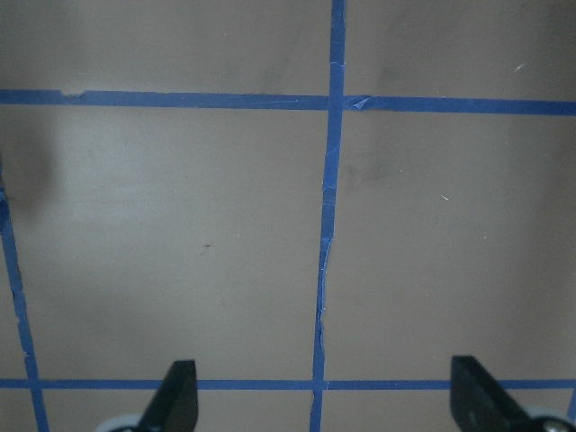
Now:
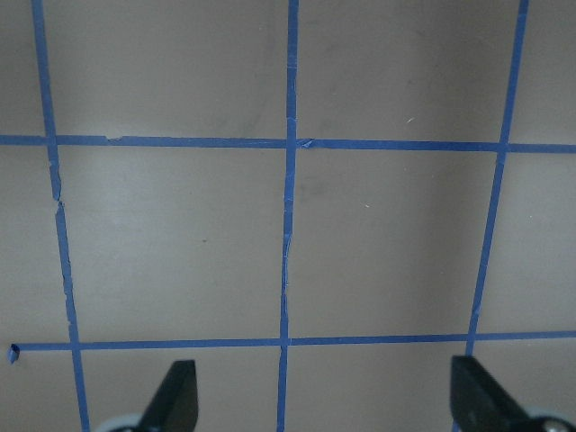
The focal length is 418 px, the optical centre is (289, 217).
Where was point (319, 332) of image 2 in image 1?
[367, 374]
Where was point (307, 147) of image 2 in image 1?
[360, 108]
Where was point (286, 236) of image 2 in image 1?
[325, 240]
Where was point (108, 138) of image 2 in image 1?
[64, 93]
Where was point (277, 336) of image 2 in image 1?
[309, 377]
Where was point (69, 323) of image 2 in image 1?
[25, 354]
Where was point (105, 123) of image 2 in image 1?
[60, 71]
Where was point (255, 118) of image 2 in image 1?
[282, 63]
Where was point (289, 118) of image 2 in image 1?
[333, 63]
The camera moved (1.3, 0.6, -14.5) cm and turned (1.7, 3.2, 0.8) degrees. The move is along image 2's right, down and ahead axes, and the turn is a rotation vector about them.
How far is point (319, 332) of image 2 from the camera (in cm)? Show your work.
Match in image 1: (367, 374)
Lens distortion: small
With the camera's turn undone = (367, 374) rotated by (-1.7, -3.2, -0.8) degrees = (346, 386)
Parallax in y = 386 − 332 = 54 px
Pixels from centre = 386 − 217 = 169 px
Depth = (focal length × move down − pixels from centre × move ahead) ÷ parallax = (418 × 0.6 − 169 × (-14.5)) ÷ 54 = (250.8 − (-2450.5)) ÷ 54 = 2701.3 ÷ 54 = 50.0 cm
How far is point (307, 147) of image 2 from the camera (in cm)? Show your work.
Match in image 1: (360, 108)
Lens distortion: small
With the camera's turn undone = (360, 108) rotated by (-1.7, -3.2, -0.8) degrees = (334, 121)
Parallax in x = 334 − 307 = 27 px
Pixels from centre = 334 − 289 = 45 px
Depth = (focal length × move right − pixels from centre × move ahead) ÷ parallax = (418 × 1.3 − 45 × (-14.5)) ÷ 27 = (543.4 − (-652.5)) ÷ 27 = 1195.9 ÷ 27 = 44.3 cm
